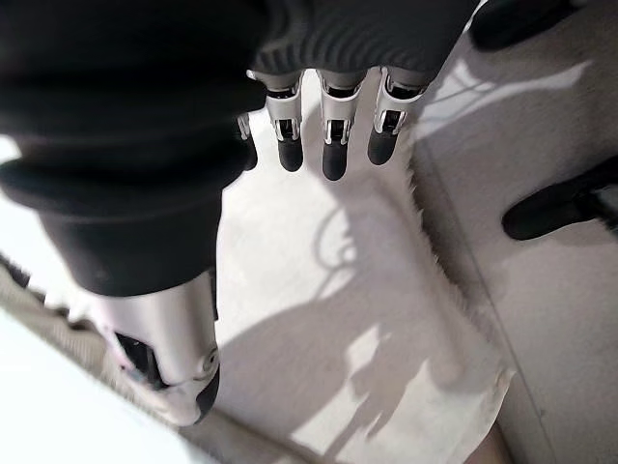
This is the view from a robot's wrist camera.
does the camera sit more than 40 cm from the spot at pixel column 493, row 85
Yes
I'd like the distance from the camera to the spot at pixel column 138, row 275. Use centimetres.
Approximately 8.0 cm.
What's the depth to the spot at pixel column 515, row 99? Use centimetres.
Roughly 50.6 cm.
